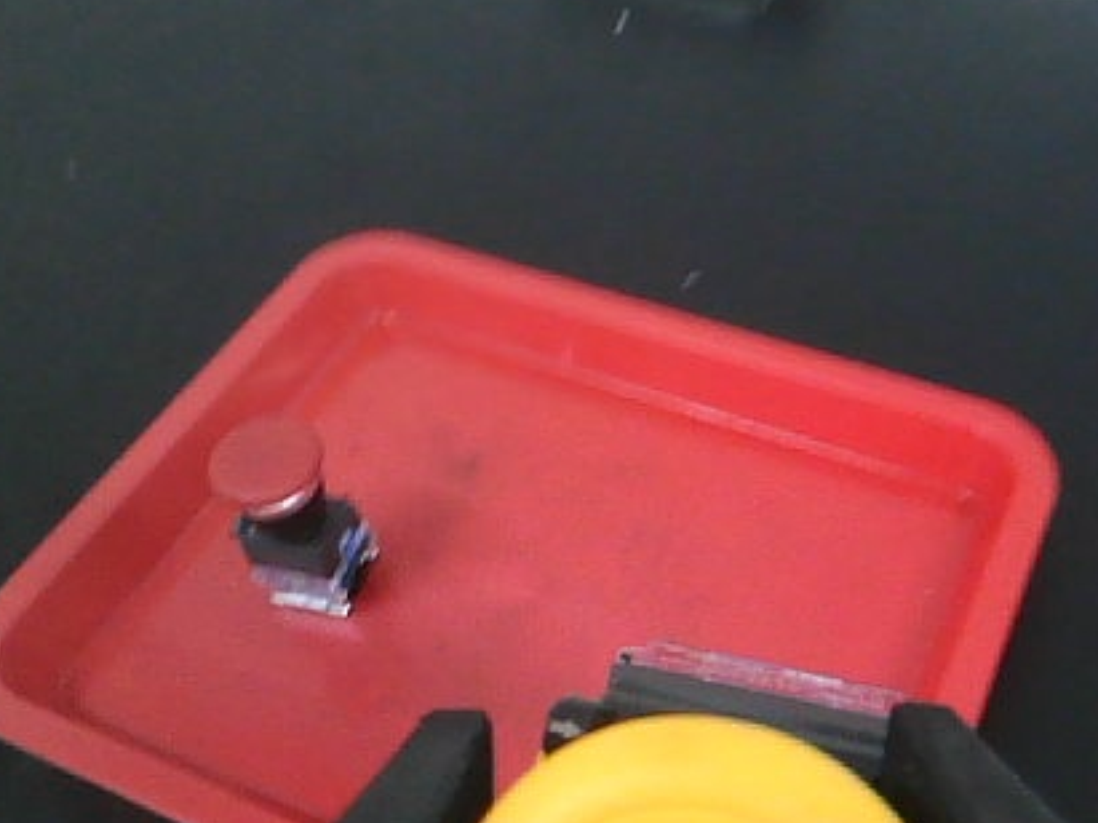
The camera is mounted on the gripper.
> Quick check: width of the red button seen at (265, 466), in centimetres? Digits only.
3.7
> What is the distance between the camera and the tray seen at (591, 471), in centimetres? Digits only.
53.5
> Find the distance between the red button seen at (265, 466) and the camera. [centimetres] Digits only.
44.6
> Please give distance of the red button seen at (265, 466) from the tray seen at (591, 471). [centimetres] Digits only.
13.6
